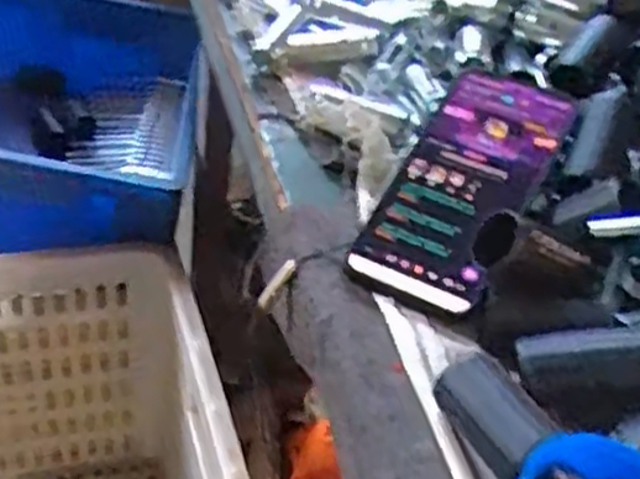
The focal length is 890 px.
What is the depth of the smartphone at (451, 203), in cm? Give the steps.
Edges: (519, 81), (402, 296)
Actual size across the view ≈ 13.9 cm
Apparent size = √((519 − 402)² + (296 − 81)²) = 245 px
Depth = focal length × actual size / apparent size = 890 × 13.9 / 245 = 50.5 cm
